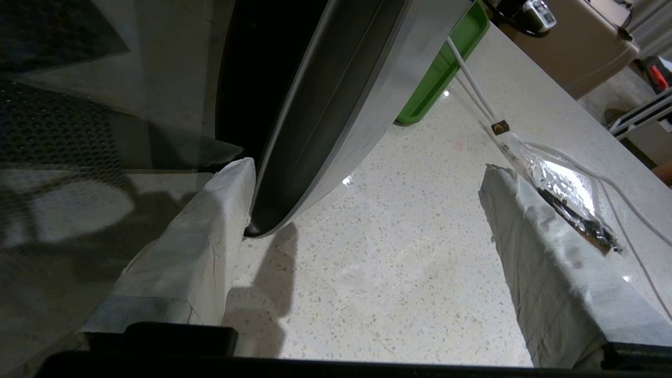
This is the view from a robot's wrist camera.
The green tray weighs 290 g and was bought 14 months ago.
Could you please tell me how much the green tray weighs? The green tray weighs 290 g.
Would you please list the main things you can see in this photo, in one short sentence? I can see two wrapped gripper fingers, a grey and black appliance-like object, a green tray, white cables and a clear plastic packet on a speckled pale counter.
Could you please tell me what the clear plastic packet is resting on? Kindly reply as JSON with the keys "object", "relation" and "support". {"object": "clear plastic packet", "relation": "on", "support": "speckled white countertop"}
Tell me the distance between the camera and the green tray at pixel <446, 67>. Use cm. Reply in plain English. By my estimate, the green tray at pixel <446, 67> is 45.7 centimetres from the camera.
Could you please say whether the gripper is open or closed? It is open.
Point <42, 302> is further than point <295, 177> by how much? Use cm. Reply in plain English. Point <42, 302> sits deeper in the scene than point <295, 177>, by 5.9 centimetres.
